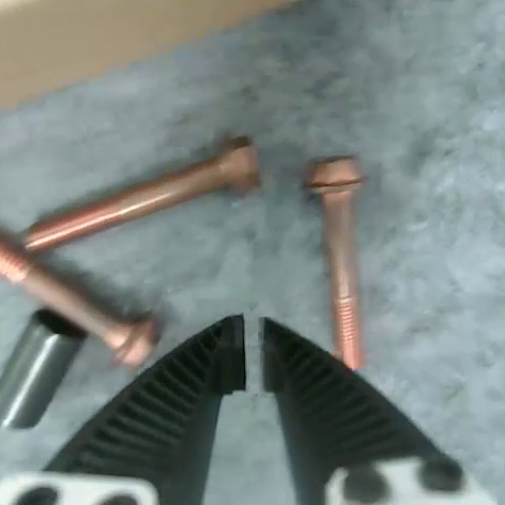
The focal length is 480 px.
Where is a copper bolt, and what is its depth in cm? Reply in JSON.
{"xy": [233, 168], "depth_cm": 14.4}
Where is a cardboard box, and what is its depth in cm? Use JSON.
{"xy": [8, 47], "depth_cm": 10.0}
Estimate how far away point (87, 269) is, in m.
0.16
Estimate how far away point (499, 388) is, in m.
0.18
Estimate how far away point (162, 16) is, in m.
0.12
